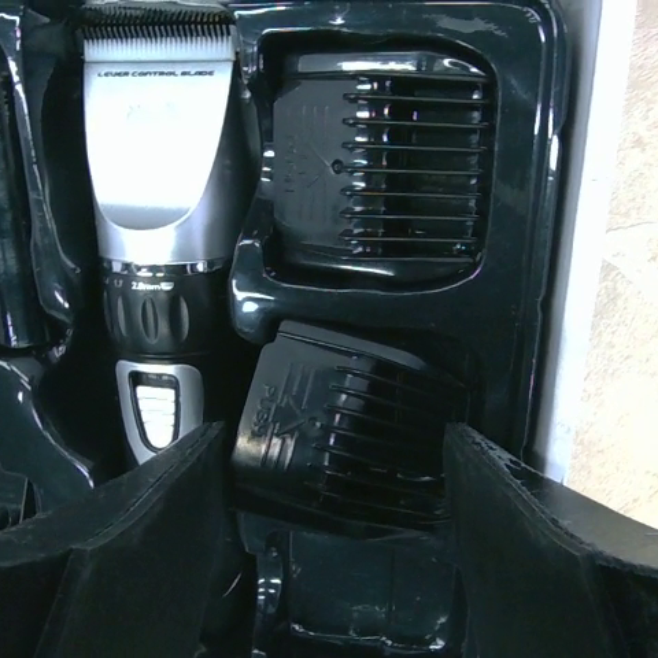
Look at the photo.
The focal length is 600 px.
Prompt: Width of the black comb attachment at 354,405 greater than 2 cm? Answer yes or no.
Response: Yes.

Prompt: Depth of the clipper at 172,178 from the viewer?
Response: 5.6 in.

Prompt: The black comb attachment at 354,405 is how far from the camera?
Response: 5.5 in.

